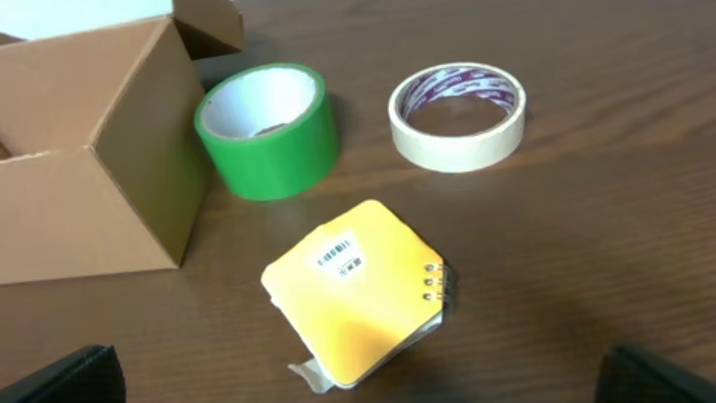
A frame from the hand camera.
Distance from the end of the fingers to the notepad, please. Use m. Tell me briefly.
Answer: The gap from the gripper tips to the notepad is around 0.155 metres.
